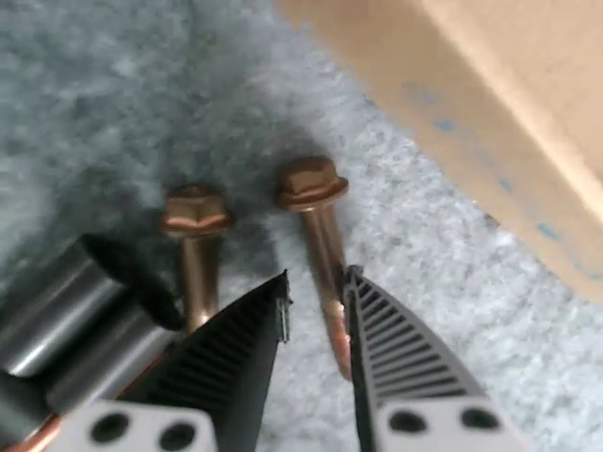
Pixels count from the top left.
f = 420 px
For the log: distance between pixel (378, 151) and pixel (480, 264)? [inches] The distance separating pixel (378, 151) and pixel (480, 264) is roughly 2 in.
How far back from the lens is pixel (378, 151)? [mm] Pixel (378, 151) appears at a camera distance of 125 mm.
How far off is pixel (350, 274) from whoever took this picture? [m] Seen from the camera, pixel (350, 274) lies at a depth of 0.12 m.
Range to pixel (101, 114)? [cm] From where the picture was taken, pixel (101, 114) is about 10 cm away.
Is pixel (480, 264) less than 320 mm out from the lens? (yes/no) yes
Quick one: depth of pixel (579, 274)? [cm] Looking through the camera, pixel (579, 274) is about 13 cm away.
